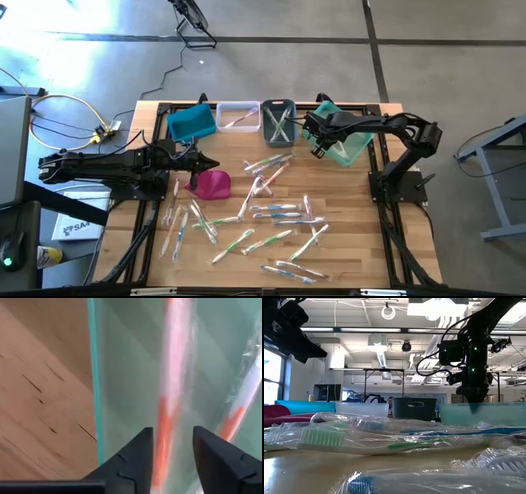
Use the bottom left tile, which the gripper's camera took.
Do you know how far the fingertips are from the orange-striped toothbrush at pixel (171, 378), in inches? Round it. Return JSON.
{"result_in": 2}
